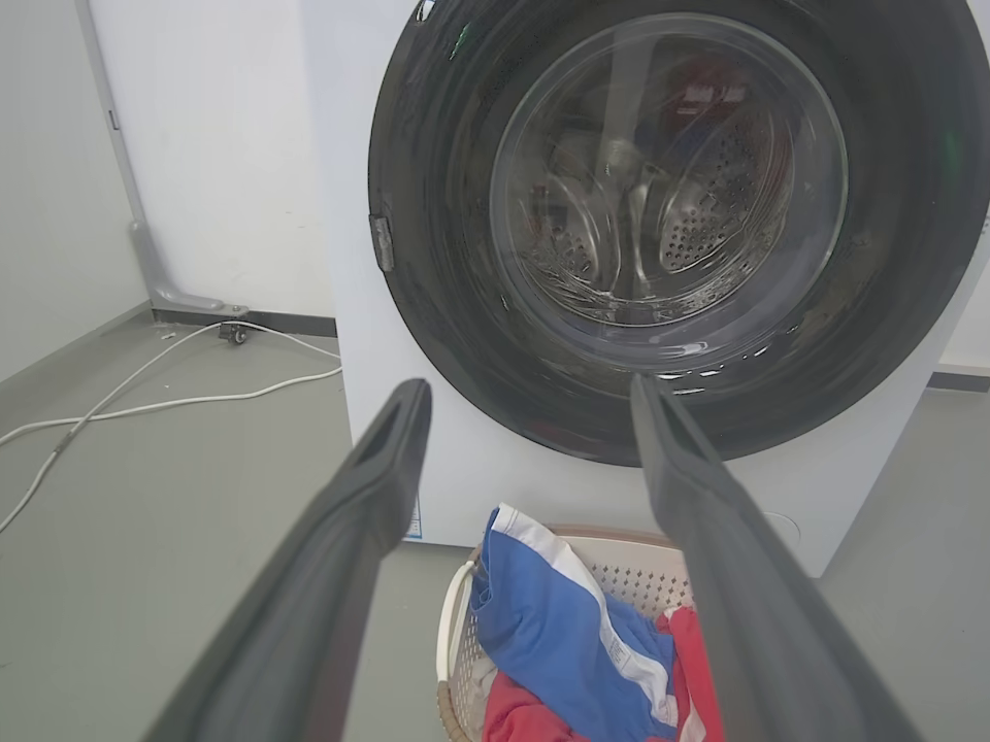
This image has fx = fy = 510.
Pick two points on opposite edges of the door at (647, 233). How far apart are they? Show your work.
Real span ~ 48.7 cm
Opposite edges: (373, 233), (980, 233)
Span in pixels = 980 - 373 = 607 px
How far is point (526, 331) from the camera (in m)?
0.495
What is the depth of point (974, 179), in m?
0.368
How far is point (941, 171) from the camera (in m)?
0.371
